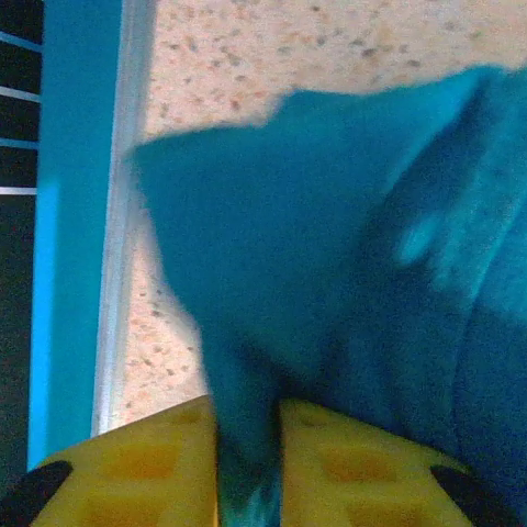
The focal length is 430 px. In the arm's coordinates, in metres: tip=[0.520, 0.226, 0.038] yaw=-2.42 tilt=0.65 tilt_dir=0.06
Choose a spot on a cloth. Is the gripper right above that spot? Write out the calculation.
Cloth: at (365, 242)
Spot straight below the gripper: (249, 419)
Error right in the picture ~ 0.024 m
Error up in the picture ~ 0.039 m
Picture right, in the arm's axes = (cos(yaw), sin(yaw)) = (cos(-2.42), sin(-2.42)) = (-0.751, -0.661)
Picture up, in the arm's axes = (-sin(yaw), cos(yaw)) = (0.661, -0.751)
Move = error right * picture right + error up * picture up = 0.024 * (-0.751, -0.661) + 0.039 * (0.661, -0.751) = (0.008, -0.045) m
New position = tip + move = (0.520, 0.226) + (0.008, -0.045) = (0.528, 0.181) m
Length of the move = sqrt(0.008**2 + (-0.045)**2) = 0.046 m
Lined up (within 0.02 m)? 0.046 >= 0.02, so no
